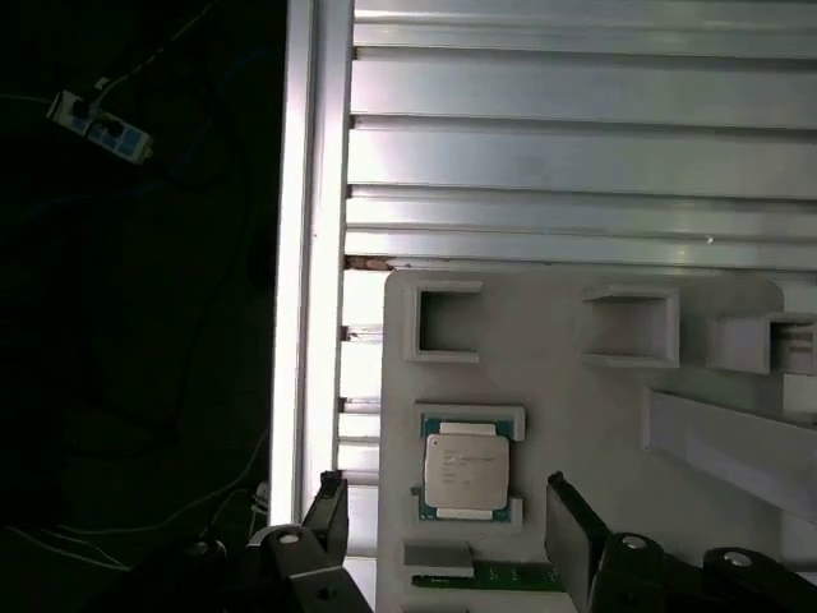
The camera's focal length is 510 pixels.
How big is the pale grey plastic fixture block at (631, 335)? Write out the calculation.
Actual span ≈ 3.8 cm
Opposite edges: (631, 286), (631, 367)
Span in pixels = 367 - 286 = 81 px
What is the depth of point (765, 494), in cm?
17.5
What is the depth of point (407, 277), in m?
0.276
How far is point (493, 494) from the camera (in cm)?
25.9
